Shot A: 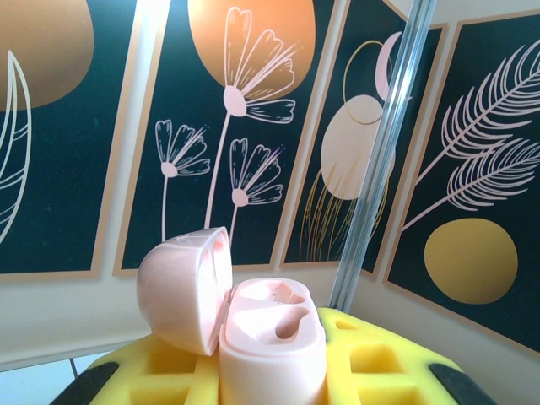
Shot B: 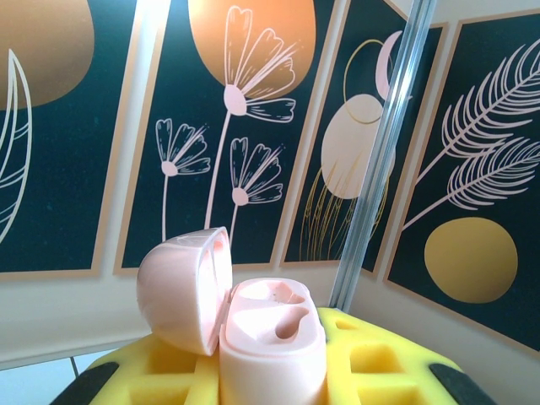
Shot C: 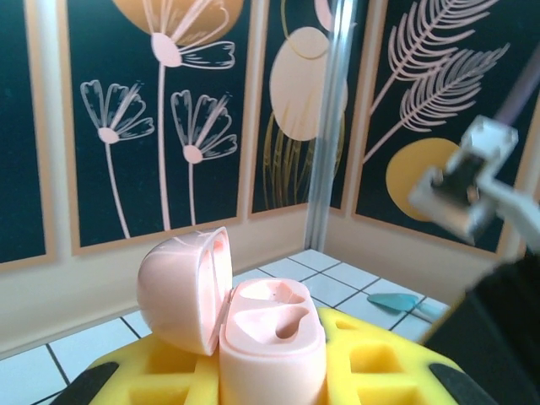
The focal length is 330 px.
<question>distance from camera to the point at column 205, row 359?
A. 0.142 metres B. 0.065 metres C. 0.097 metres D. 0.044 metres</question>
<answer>B. 0.065 metres</answer>
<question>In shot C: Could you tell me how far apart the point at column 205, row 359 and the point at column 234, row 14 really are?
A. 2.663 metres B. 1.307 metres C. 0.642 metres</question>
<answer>C. 0.642 metres</answer>
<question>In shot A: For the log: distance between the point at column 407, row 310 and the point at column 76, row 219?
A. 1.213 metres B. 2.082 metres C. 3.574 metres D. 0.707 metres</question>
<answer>D. 0.707 metres</answer>
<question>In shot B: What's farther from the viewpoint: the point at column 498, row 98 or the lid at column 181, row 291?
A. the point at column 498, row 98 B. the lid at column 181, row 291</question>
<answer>A. the point at column 498, row 98</answer>
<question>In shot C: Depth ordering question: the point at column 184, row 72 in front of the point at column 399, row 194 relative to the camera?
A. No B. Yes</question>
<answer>B. Yes</answer>
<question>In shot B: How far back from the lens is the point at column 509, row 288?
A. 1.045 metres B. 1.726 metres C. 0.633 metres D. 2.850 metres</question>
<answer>C. 0.633 metres</answer>
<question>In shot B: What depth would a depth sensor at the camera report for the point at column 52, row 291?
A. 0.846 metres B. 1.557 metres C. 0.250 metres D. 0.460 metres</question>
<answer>D. 0.460 metres</answer>
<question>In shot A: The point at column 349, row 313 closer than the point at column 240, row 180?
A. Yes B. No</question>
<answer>B. No</answer>
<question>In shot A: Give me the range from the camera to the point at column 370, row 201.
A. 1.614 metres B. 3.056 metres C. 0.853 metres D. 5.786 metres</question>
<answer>C. 0.853 metres</answer>
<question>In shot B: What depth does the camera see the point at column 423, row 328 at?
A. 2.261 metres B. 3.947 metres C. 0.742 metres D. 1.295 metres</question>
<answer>C. 0.742 metres</answer>
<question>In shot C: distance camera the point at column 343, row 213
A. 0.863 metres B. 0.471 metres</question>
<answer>A. 0.863 metres</answer>
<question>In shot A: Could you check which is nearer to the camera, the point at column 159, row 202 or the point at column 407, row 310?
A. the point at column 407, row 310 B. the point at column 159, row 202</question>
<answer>B. the point at column 159, row 202</answer>
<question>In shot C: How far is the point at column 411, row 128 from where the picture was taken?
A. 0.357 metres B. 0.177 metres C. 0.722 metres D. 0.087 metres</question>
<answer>C. 0.722 metres</answer>
